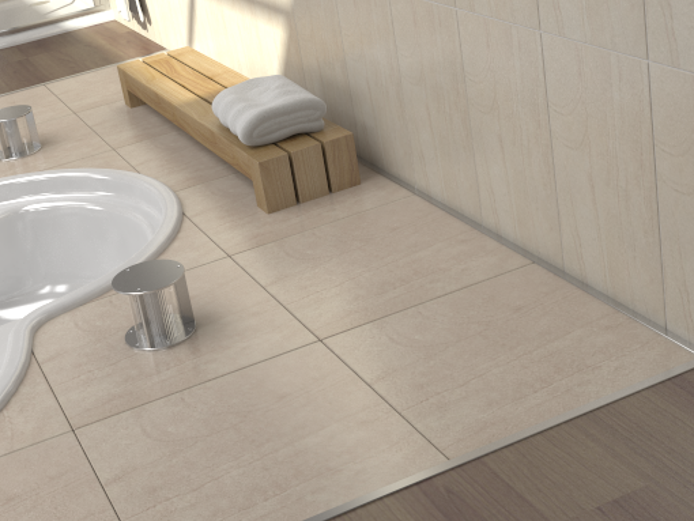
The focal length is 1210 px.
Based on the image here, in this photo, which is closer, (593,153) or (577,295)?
(593,153)

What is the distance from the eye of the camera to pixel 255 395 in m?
2.21

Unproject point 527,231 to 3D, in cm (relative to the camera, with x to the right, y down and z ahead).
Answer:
(37, -6, 255)

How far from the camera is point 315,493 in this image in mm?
1918

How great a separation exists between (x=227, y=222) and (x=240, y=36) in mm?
1050

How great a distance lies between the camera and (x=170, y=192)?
10.3 ft

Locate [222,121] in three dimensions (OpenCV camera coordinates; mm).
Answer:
(-326, -363, 3128)

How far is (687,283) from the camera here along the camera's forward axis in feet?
6.92

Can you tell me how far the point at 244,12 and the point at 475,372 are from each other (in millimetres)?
1887

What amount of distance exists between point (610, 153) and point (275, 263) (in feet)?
2.76

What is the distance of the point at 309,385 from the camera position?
7.25 feet

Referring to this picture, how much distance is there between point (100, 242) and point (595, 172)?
165 cm

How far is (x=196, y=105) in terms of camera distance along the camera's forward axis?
342 centimetres

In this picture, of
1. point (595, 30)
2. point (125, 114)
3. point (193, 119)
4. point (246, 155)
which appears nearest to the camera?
point (595, 30)

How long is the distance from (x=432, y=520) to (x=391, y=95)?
136cm

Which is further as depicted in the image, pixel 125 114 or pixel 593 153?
pixel 125 114

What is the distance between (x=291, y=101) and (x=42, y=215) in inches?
35.6

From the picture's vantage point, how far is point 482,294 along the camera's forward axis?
2.43 meters

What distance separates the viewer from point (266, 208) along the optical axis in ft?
9.74

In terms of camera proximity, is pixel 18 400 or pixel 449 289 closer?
pixel 18 400

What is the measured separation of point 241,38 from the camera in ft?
12.5

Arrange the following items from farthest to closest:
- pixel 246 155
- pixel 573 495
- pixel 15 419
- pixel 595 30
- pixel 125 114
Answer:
pixel 125 114, pixel 246 155, pixel 15 419, pixel 595 30, pixel 573 495

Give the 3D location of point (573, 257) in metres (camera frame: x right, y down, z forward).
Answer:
(0.44, -0.01, 2.41)
